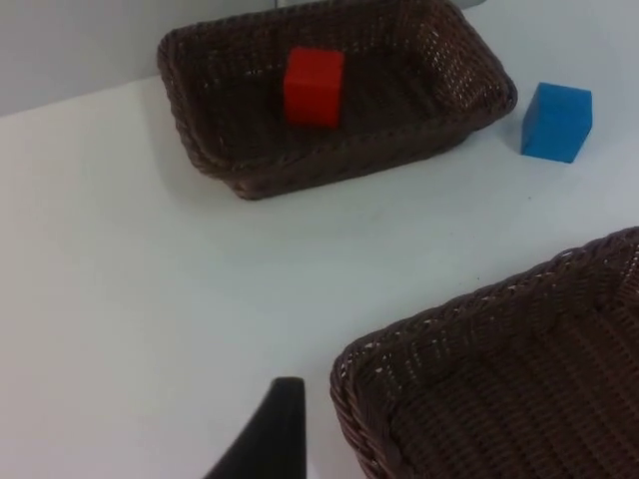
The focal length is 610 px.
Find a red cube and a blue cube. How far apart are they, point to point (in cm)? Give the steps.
Red cube: at (314, 74), depth ≈ 54.4 cm
Blue cube: at (557, 122), depth ≈ 55.2 cm
Gap in the image plane ≈ 22.2 cm
Depth gap = 55.2 − 54.4 = 0.8 cm
Distance = √(gap in the image plane² + depth gap²) = √(22.2² + 0.8²) = 22.2 cm
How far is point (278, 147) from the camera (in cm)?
56.6
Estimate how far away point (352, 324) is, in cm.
48.5
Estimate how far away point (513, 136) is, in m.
0.608
